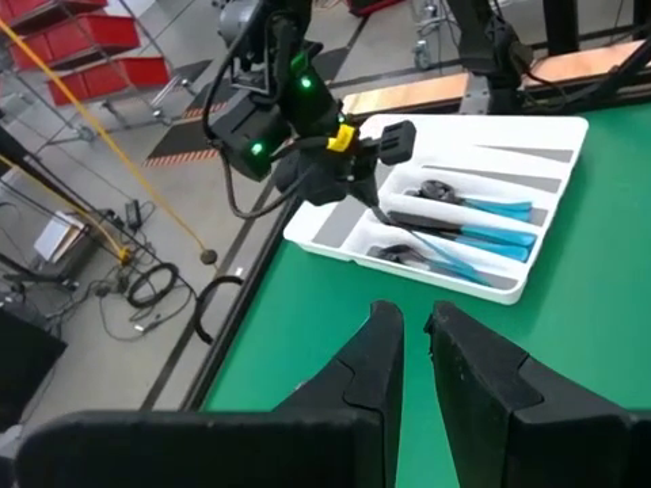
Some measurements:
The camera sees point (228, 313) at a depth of 71.3 cm.
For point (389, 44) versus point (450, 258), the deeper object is point (389, 44).
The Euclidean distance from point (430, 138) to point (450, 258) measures 26.0 cm.
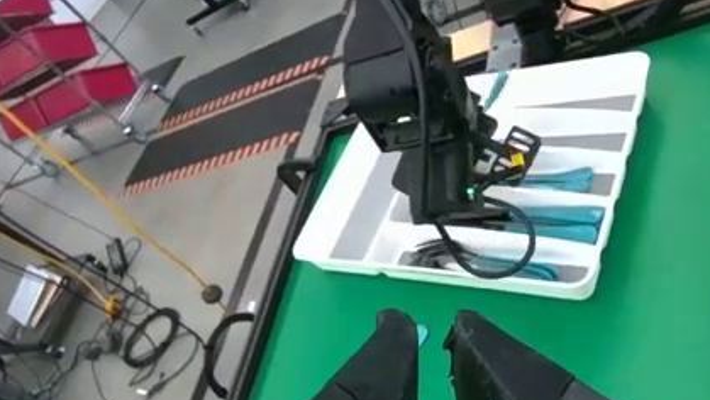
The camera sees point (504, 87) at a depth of 70.3 cm.
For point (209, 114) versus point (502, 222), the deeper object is point (209, 114).
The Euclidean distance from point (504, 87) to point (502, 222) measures 19.5 cm.
